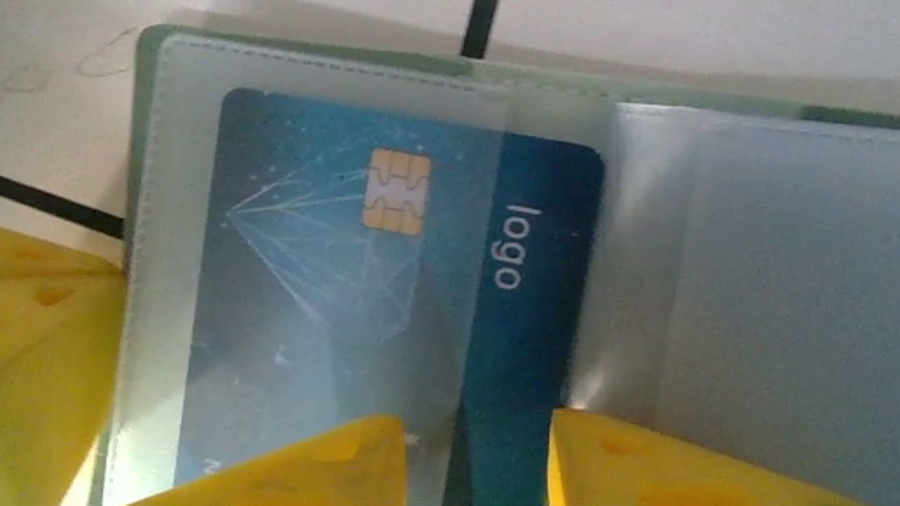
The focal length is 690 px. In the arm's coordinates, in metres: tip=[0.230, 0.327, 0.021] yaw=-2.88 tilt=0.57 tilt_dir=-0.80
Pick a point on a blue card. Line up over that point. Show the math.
Blue card: at (375, 278)
Going straight down, the gripper lands at: (479, 448)
Gap right in the image ≈ -0.014 m
Gap up in the image ≈ 0.024 m
Image right, in the arm's axes = (cos(yaw), sin(yaw)) = (cos(-2.88), sin(-2.88)) = (-0.966, -0.259)
Image up, in the arm's axes = (-sin(yaw), cos(yaw)) = (0.259, -0.966)
Move = gap right · image right + gap up · image up = -0.014 · (-0.966, -0.259) + 0.024 · (0.259, -0.966) = (0.020, -0.020) m
New position = tip + move = (0.230, 0.327) + (0.020, -0.020) = (0.250, 0.307) m
Length of the move = √(0.020² + (-0.020)²) = 0.028 m
Lined up before moving (within 0.02 m)? 0.028 ≥ 0.02, so no
